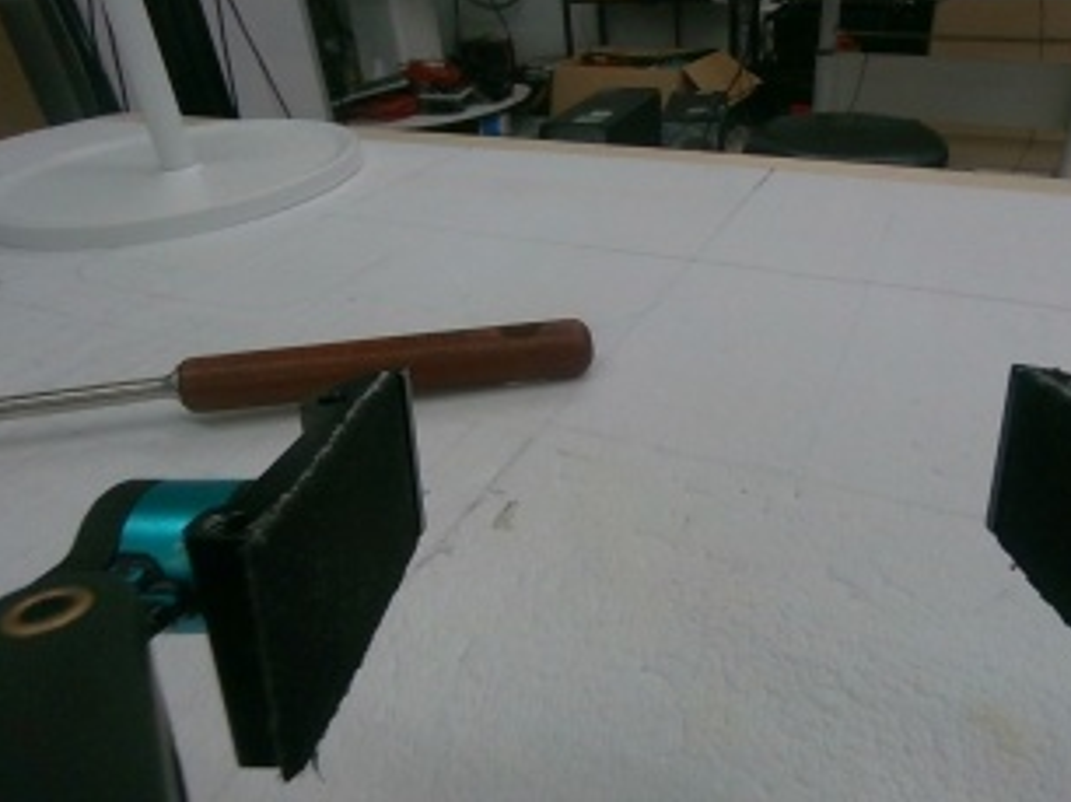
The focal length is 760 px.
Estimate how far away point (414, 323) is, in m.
0.285
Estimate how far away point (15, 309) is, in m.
0.315
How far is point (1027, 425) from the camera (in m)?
0.092
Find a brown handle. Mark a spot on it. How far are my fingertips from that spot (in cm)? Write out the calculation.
Where the fingertips would meet: pixel (686, 425), depth: about 11.2 cm
Brown handle: pixel (540, 351), depth: about 23.9 cm
Forward = object depth - fingertip depth = 23.9 - 11.2 = 12.7 cm
Right of the fingertips: about -3.6 cm
Down from the fingertips: about -1.6 cm
Total distance = sqrt(forward^2 + right^2 + down^2) = sqrt(12.7^2 + (-3.6)^2 + (-1.6)^2) = 13.3 cm
